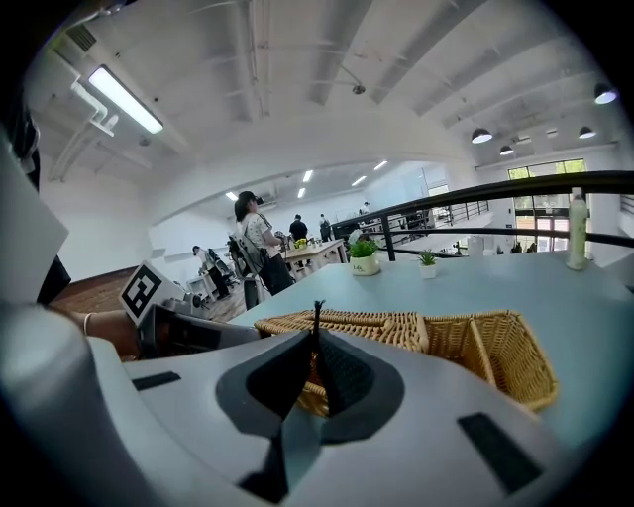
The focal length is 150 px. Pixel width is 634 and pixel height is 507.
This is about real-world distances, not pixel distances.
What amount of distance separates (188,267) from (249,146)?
3.50 metres

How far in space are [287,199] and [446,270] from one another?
5.52 meters

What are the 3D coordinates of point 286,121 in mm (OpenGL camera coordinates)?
(-517, 2453, -2138)

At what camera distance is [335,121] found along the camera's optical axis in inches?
90.60

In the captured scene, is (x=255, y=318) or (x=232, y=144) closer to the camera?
(x=255, y=318)

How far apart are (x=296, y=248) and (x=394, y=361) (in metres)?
2.31

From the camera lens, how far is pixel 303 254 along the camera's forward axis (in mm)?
1698

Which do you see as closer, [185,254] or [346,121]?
[346,121]

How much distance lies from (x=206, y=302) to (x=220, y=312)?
1.46 metres

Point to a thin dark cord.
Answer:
(317, 315)

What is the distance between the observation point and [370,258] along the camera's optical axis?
55.8 cm

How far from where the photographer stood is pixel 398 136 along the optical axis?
2570 mm

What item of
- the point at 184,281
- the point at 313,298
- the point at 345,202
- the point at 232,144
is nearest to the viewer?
the point at 313,298

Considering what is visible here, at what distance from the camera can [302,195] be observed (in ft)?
17.21

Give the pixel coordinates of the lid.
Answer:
(367,322)

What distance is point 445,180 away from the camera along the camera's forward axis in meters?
3.58

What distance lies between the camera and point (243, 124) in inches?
78.21

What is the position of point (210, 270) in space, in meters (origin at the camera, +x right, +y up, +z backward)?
(-3.087, -0.415, -3.882)

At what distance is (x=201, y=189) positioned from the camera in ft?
6.97
